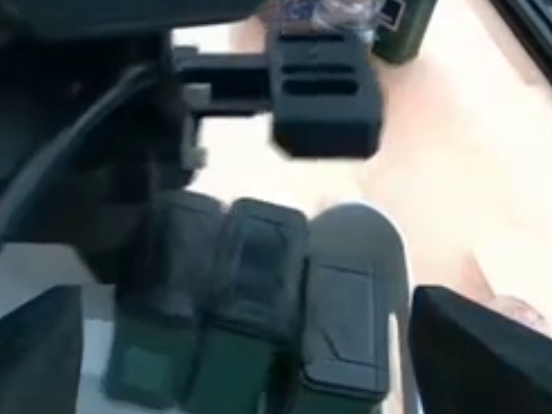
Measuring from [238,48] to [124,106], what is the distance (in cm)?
32.5

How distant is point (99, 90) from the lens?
0.162m

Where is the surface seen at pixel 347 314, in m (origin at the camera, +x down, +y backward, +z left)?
(0.037, -0.257, -0.024)

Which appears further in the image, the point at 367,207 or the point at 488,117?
the point at 488,117

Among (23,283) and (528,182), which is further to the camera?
(528,182)

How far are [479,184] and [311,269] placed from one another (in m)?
0.199

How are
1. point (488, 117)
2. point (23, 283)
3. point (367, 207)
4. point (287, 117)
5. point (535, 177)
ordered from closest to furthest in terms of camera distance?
point (287, 117) → point (367, 207) → point (23, 283) → point (535, 177) → point (488, 117)

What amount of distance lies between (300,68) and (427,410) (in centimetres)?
13.5

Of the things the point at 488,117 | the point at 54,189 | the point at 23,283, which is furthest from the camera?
the point at 488,117

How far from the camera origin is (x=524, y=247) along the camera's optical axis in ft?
1.336

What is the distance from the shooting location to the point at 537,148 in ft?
1.514

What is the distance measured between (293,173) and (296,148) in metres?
0.203

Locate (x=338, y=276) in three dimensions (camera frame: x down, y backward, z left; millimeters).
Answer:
(25, -266, -21)

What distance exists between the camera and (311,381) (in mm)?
241

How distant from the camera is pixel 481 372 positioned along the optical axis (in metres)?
0.088

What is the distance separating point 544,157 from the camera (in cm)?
45.6

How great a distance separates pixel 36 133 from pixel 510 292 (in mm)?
290

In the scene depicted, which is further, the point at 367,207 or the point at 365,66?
the point at 367,207

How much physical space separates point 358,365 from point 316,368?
15mm

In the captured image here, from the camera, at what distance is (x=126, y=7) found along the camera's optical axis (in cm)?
11.9

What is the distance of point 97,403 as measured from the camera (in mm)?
306

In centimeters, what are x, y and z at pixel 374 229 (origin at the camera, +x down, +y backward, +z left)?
(0.8, -28.7, -3.7)

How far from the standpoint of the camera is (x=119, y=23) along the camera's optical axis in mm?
122
